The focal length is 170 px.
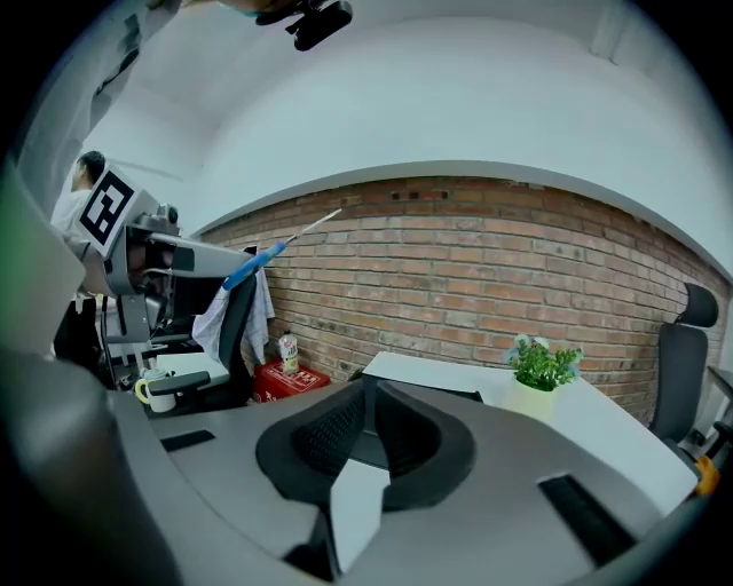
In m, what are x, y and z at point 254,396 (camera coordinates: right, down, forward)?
(-0.717, 0.645, 0.868)

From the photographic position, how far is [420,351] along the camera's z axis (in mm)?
652

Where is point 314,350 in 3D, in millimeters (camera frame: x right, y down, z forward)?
(-295, 307, 871)

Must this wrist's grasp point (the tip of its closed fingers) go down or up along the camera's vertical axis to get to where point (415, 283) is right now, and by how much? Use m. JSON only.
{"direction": "up", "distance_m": 0.091}

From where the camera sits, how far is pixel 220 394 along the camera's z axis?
675mm

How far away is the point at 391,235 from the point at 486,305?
454 millimetres

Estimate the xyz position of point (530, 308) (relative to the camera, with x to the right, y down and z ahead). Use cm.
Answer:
(57.8, 5.5, 49.0)

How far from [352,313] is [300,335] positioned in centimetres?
36.4

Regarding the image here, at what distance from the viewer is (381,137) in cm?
53.2

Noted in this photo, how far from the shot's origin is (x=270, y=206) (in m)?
0.999

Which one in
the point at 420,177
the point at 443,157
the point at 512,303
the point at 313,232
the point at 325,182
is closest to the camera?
the point at 443,157

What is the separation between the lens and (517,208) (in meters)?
0.494

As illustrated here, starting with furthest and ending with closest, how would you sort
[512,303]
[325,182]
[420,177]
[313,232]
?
[313,232]
[325,182]
[420,177]
[512,303]

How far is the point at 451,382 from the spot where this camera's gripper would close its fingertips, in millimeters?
497

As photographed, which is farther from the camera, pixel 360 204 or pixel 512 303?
pixel 360 204

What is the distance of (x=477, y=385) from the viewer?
1.460 feet

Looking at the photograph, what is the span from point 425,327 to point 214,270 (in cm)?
64.7

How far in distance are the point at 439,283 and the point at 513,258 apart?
29.3 cm

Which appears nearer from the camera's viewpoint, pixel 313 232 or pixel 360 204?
pixel 360 204

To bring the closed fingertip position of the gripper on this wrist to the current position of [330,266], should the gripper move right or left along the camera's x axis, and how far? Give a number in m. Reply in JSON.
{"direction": "left", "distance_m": 0.182}

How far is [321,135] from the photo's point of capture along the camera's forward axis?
0.626 meters

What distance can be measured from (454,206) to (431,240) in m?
0.164

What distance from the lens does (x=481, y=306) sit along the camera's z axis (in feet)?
1.841

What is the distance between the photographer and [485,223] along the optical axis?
1.793 feet

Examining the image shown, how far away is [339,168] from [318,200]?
26.7 cm

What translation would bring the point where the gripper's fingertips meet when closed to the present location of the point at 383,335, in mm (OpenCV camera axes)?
(62, 127, 607)
